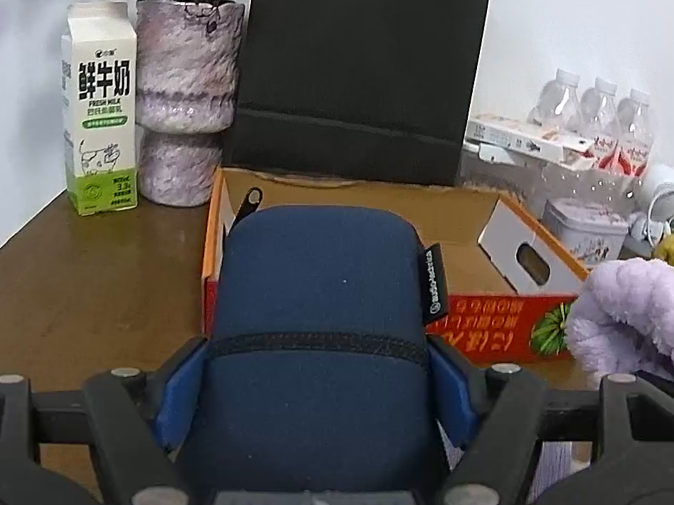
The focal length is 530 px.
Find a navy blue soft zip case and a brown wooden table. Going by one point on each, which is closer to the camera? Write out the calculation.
Navy blue soft zip case: pixel (321, 311), depth ≈ 13.9 cm
Brown wooden table: pixel (50, 297), depth ≈ 41.5 cm
Comparison: 13.9 < 41.5
Closer to the camera: navy blue soft zip case
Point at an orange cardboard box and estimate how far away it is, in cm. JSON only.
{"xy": [505, 311], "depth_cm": 38.4}
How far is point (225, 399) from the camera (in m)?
0.123
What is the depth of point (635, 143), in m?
0.636
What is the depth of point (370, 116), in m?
0.570
